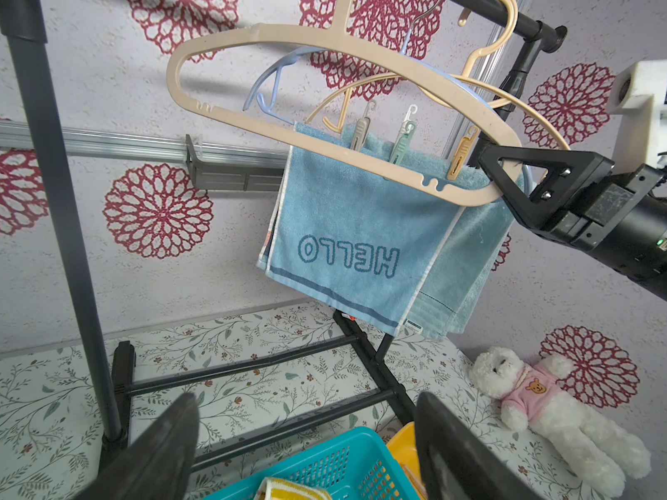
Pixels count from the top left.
In this photo, of the spot at pixel (158, 473) and the spot at pixel (47, 321), the one closer to the camera is the spot at pixel (158, 473).
The camera is separated from the spot at pixel (547, 406) by 67.9 cm.
Between the spot at pixel (289, 362) and the spot at pixel (114, 42), the one lying at greater depth is the spot at pixel (289, 362).
The distance between the lens and the spot at pixel (600, 372) is 67.9 cm.
From the lens, the spot at pixel (550, 422) is about 66.8 cm away.
